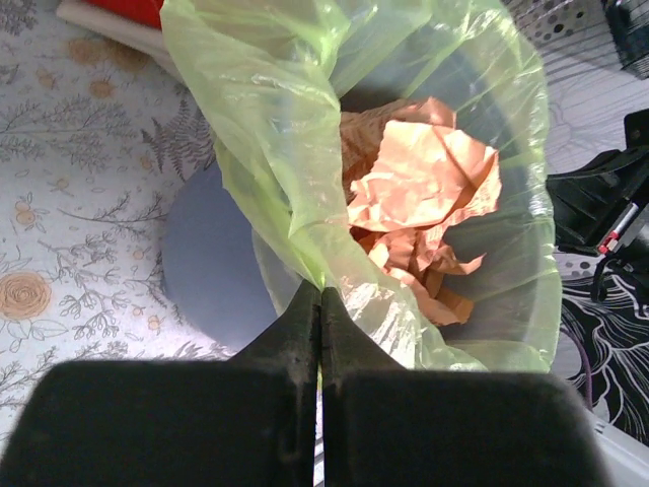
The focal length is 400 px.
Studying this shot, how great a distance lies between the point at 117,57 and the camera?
1.321ft

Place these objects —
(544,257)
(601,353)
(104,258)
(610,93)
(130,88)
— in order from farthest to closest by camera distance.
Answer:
(601,353)
(610,93)
(130,88)
(104,258)
(544,257)

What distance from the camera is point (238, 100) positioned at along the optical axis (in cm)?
14.0

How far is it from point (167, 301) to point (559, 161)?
2.505ft

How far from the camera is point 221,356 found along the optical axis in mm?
425

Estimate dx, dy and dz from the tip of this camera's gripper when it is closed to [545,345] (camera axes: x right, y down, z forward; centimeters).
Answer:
(13.3, 4.1, 8.2)

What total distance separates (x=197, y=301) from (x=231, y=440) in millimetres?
400

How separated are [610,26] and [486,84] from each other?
0.505 metres

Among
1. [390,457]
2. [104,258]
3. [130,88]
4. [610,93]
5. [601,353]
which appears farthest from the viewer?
[601,353]

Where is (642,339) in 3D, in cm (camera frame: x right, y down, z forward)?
(58.2, 16.2, 71.1)

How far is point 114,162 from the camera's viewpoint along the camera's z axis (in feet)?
1.268

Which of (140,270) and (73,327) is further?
(140,270)

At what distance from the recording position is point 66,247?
0.352 m

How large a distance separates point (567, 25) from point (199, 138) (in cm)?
72.1

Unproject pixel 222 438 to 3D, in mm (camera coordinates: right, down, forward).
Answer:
(-8, 15, 31)

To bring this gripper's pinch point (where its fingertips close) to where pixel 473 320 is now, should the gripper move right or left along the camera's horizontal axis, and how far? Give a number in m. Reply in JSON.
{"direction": "right", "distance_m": 0.095}

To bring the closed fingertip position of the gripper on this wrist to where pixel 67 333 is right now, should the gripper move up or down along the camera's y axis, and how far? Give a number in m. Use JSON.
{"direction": "down", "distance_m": 0.057}

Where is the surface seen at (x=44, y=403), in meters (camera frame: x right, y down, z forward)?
(-0.023, 0.013, 0.032)

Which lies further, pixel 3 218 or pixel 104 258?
pixel 104 258

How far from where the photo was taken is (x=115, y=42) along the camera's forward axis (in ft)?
1.326

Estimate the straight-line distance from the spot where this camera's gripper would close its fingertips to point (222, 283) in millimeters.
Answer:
290

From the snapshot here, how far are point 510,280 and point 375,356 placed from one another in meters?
0.199

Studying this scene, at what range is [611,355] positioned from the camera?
752mm

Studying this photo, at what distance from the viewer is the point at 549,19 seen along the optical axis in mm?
748

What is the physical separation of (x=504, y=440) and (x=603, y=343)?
91.7cm

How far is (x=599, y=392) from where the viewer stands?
0.778 m

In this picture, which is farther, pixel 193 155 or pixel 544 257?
pixel 193 155
